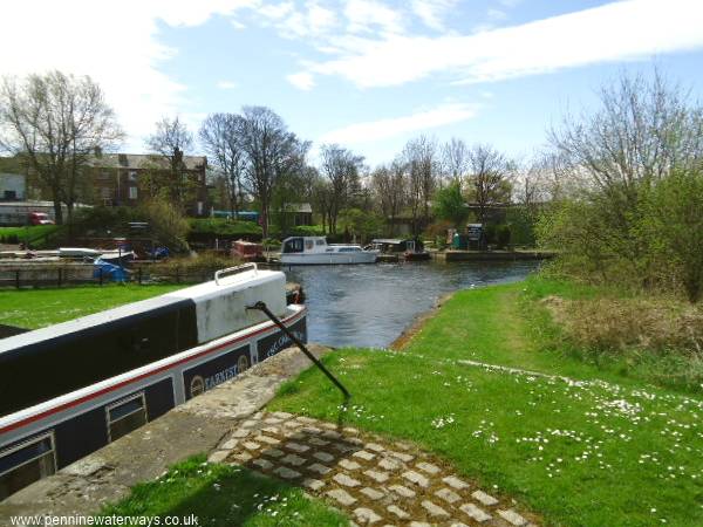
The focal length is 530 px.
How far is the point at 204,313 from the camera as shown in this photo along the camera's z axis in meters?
8.49

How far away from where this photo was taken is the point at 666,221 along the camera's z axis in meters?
14.3

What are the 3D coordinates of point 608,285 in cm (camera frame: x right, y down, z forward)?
(863, 73, 1775)

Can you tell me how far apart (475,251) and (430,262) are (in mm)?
7710

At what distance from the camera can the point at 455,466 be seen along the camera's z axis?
16.5 feet

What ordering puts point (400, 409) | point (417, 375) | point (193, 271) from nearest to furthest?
point (400, 409), point (417, 375), point (193, 271)

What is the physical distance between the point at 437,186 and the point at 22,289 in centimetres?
6195

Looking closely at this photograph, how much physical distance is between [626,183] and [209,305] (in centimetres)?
1591

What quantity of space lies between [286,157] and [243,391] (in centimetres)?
6453

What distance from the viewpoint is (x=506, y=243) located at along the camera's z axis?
61531mm

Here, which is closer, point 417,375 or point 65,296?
point 417,375

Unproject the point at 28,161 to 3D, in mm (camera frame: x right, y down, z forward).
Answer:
(-29458, -9356, 48281)

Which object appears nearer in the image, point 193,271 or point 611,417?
point 611,417

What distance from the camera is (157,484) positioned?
444cm

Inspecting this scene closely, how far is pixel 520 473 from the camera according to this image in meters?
4.93

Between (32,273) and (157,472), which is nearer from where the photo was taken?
(157,472)

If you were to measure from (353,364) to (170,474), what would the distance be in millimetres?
4069

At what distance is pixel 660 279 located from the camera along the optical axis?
53.4 ft

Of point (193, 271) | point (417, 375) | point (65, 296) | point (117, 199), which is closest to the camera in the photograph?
point (417, 375)

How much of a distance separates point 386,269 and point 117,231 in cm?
2589

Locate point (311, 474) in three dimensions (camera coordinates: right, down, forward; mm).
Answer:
(-364, 1907, 4770)

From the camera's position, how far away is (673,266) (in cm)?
1504

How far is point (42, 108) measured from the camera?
1850 inches
